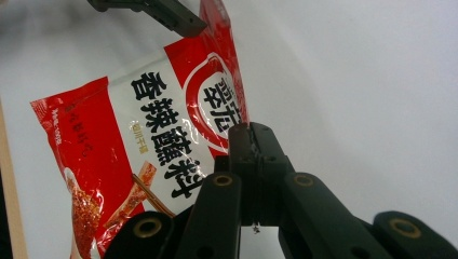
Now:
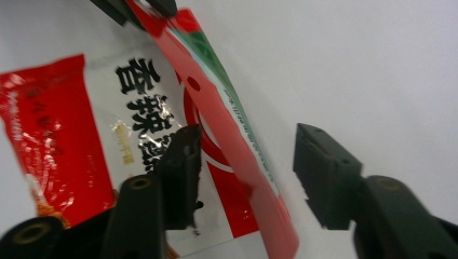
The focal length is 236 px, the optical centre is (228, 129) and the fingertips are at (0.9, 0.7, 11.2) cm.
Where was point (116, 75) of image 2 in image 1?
[131, 86]
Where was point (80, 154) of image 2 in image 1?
[105, 149]
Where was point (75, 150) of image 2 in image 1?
[101, 146]
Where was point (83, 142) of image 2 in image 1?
[108, 140]
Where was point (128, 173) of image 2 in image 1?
[143, 160]
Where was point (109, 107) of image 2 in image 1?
[127, 111]
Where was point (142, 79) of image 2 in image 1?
[151, 87]
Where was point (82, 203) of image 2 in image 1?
[107, 186]
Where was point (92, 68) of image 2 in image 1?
[113, 85]
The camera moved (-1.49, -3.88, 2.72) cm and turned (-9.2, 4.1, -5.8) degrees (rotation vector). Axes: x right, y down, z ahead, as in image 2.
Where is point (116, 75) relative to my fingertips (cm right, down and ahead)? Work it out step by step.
In image 1: (131, 86)
Lens distortion: small
Corrected for the turn = (131, 86) rotated by (9.2, -4.1, 5.8) degrees = (113, 32)
Shift in y = 32 - 75 = -43 px
Pixels from centre = 32 - 129 = -97 px
Depth = (focal length * move down - pixels from centre * move ahead) / shift = (236 * (-3.88) - (-97) * 2.72) / (-43) = (-915.68 - (-263.84)) / (-43) = -651.84 / (-43) = 15.2 cm
Right of the camera = (x - centre x) * depth / focal length = (116 - 228) * 15.2 / 236 = -7.2 cm
Down from the camera = (y - centre y) * depth / focal length = (75 - 129) * 15.2 / 236 = -3.5 cm
Offset = (right, down, depth) - fingertips = (-7.2, -3.5, 15.2) - (0.9, 0.7, 11.2) = (-8.1, -4.2, 4.0) cm
Between the fingers? no
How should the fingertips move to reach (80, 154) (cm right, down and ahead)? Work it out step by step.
In image 1: (105, 149)
Lens distortion: small
Corrected for the turn = (105, 149) rotated by (9.2, -4.1, 5.8) degrees = (83, 97)
Shift in y = 97 - 154 = -57 px
Pixels from centre = 97 - 129 = -32 px
Depth = (focal length * move down - pixels from centre * move ahead) / shift = (236 * (-3.88) - (-32) * 2.72) / (-57) = (-915.68 - (-87.04)) / (-57) = -828.64 / (-57) = 14.5 cm
Right of the camera = (x - centre x) * depth / focal length = (80 - 228) * 14.5 / 236 = -9.1 cm
Down from the camera = (y - centre y) * depth / focal length = (154 - 129) * 14.5 / 236 = 1.5 cm
Offset = (right, down, depth) - fingertips = (-9.1, 1.5, 14.5) - (0.9, 0.7, 11.2) = (-10.0, 0.8, 3.3) cm
Between the fingers? no
